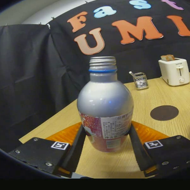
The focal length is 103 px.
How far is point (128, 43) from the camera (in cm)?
83.6
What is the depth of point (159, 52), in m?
0.745
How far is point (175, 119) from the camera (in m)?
0.251
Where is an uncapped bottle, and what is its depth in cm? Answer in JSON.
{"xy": [105, 104], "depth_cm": 9.6}
